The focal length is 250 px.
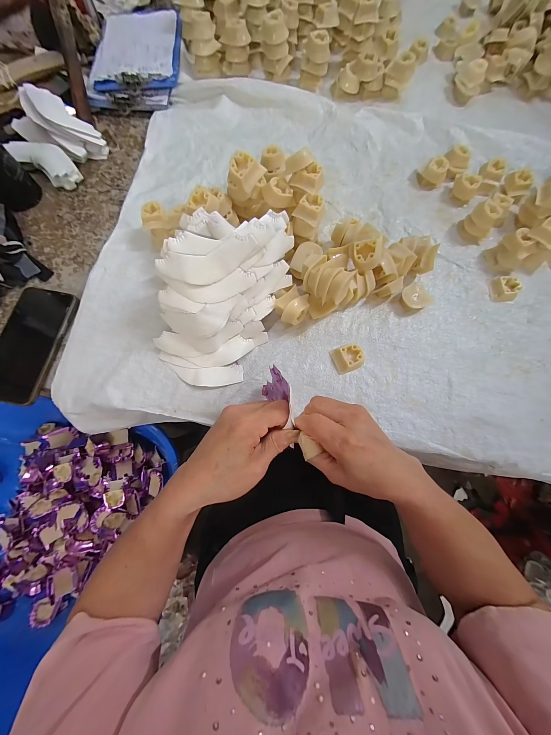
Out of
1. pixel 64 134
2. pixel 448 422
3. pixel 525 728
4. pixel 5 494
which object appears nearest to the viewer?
pixel 525 728

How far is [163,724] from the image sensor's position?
6.20 inches

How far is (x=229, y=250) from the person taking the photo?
0.951 ft

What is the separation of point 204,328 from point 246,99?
0.460 m

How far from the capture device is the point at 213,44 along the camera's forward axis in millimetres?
453

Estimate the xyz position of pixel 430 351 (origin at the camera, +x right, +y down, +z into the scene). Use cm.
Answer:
(23.0, -2.3, 37.8)

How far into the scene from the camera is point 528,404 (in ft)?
1.198

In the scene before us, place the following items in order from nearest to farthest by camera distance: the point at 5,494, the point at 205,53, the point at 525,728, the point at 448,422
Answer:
1. the point at 525,728
2. the point at 448,422
3. the point at 205,53
4. the point at 5,494

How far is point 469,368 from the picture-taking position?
37.3 centimetres

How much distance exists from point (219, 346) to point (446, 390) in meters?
0.328

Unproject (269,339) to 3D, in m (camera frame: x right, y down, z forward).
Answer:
(-0.009, -0.041, 0.371)

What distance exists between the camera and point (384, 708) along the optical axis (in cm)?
16.8

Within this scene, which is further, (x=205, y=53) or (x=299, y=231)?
(x=205, y=53)

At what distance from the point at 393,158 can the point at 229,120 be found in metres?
0.312

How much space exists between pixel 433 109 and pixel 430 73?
0.123 metres

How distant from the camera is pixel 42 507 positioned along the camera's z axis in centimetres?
43.4

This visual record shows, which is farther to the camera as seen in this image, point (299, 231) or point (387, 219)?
point (387, 219)

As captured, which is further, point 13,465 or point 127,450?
point 13,465

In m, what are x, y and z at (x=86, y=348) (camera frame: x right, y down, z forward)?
(-0.259, -0.027, 0.349)

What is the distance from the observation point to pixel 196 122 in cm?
46.5

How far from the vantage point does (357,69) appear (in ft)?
1.526

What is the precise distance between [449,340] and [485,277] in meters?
0.135

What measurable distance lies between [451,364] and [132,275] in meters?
0.491
